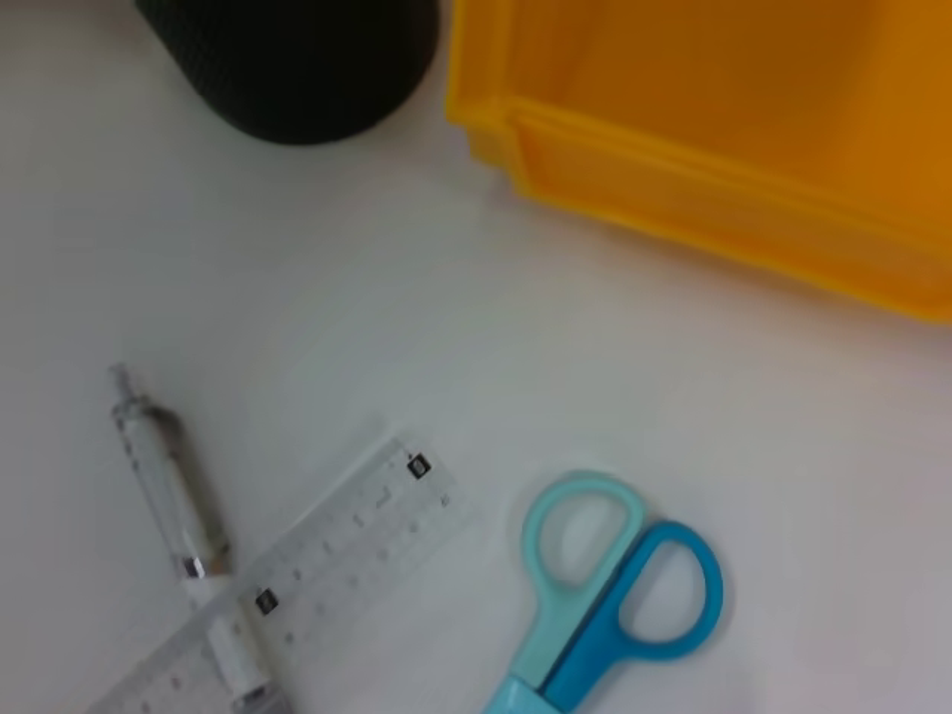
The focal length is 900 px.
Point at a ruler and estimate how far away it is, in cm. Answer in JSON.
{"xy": [354, 546], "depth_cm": 22.2}
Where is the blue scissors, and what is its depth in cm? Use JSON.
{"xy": [576, 638], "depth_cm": 22.0}
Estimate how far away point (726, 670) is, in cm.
22.0
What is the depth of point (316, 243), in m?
0.260
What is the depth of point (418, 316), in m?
0.251
